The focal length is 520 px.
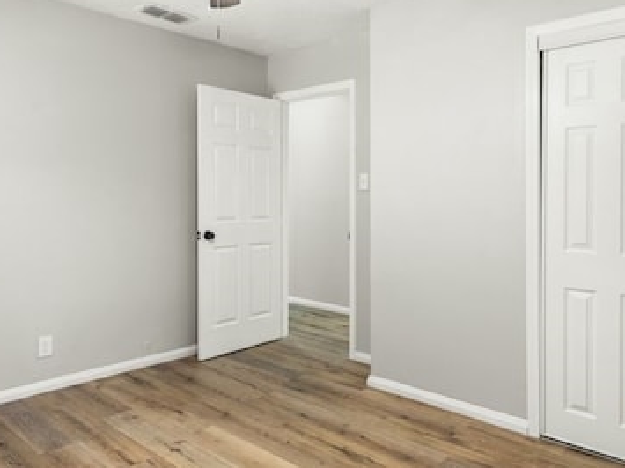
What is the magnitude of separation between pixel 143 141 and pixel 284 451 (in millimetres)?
2401

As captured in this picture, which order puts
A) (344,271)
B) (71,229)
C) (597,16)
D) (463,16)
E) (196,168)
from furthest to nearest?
1. (344,271)
2. (196,168)
3. (71,229)
4. (463,16)
5. (597,16)

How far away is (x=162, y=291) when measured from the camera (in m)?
4.01

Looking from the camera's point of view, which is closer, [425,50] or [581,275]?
[581,275]

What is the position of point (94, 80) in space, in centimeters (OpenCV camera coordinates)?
(-147, -105, 355)

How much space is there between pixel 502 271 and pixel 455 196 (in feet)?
1.66

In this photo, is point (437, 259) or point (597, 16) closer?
point (597, 16)

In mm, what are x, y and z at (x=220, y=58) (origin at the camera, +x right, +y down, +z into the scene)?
(-751, -1462, 4265)

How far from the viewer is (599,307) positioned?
2.45 meters

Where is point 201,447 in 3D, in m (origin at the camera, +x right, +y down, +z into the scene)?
(-0.54, 1.05, 2.64)

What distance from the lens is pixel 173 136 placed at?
3980 millimetres

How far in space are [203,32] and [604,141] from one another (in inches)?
116

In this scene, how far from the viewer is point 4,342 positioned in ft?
10.7

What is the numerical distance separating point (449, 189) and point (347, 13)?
4.77 feet

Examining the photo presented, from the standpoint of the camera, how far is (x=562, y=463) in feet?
7.91

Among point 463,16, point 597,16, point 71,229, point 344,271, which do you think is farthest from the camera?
point 344,271

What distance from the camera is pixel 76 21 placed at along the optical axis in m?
3.44

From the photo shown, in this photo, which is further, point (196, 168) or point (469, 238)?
point (196, 168)

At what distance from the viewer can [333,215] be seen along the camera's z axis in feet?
18.5

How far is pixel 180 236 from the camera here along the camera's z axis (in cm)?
409

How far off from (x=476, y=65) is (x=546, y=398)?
6.01ft

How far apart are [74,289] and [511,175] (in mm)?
2861

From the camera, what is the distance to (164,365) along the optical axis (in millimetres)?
3931
